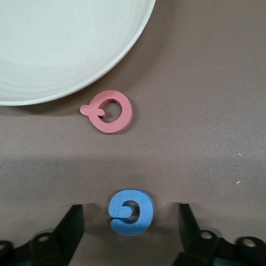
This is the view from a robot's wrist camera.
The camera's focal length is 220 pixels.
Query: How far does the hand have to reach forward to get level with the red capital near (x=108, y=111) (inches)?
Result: ~0.5 inches
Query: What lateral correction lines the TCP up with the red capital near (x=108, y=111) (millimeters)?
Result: 17 millimeters to the left
